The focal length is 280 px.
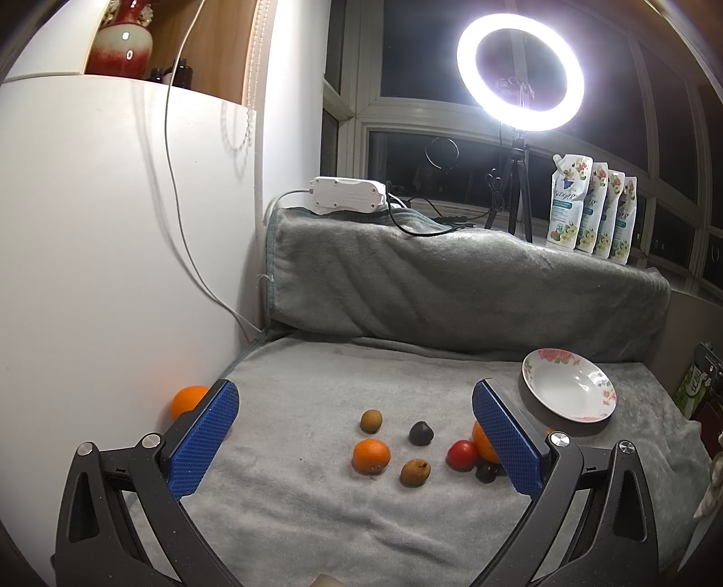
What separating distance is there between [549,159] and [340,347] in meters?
1.211

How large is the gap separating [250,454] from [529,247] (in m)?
0.470

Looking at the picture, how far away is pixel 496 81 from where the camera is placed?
1.160ft

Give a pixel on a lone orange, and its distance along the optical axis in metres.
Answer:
[186,400], 0.246 metres

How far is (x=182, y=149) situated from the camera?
0.234 m

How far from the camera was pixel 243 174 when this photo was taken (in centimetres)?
36.8

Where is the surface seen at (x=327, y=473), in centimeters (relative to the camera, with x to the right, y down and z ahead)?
(-2.9, 17.3, 23.8)

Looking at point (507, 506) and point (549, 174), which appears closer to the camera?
point (507, 506)

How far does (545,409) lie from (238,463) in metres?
0.399

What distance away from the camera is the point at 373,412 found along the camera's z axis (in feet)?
0.988

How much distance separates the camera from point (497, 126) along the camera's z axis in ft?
2.827

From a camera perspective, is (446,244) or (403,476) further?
(446,244)

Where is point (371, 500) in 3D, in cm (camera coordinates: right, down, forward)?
(1.4, 18.7, 21.0)

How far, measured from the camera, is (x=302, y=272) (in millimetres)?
438

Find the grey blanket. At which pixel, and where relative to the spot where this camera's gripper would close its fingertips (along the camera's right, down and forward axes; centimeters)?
(316,506), offset (-3.6, 15.3, 7.0)

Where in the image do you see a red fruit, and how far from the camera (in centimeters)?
[462,455], 23.9 centimeters

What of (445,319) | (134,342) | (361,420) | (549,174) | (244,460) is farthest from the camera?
(549,174)

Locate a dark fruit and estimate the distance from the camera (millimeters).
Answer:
[421, 432], 276 millimeters

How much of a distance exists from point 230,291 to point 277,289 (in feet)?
0.242

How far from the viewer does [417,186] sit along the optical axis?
1.097 meters

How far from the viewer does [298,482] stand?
0.223m
